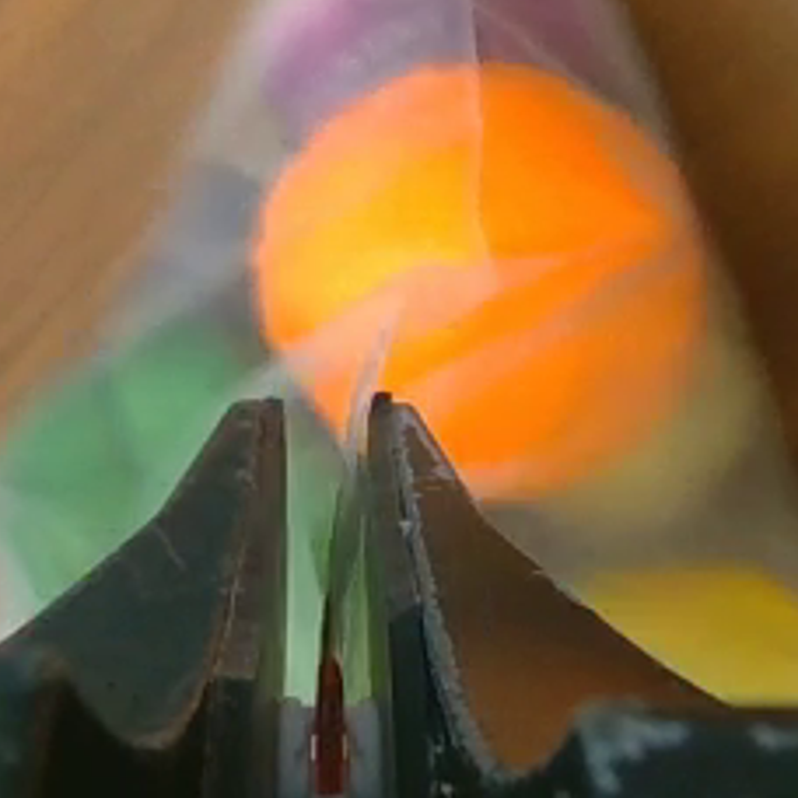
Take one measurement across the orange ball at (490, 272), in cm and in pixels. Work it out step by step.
Real span: about 7.7 cm
Opposite edges: (279, 179), (689, 359)
Span in the image = sqrt((689 - 279)^2 + (359 - 179)^2) = 448 px
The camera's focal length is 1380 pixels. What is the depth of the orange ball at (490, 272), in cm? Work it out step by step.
Depth = focal length * real span / span in the image = 1380 * 7.7 / 448 = 23.7 cm
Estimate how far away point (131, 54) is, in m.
0.44
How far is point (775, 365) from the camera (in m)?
0.34
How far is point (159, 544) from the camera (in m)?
0.10
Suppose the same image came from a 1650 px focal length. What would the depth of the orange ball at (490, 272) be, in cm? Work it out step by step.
Depth = focal length * real span / span in the image = 1650 * 7.7 / 448 = 28.4 cm
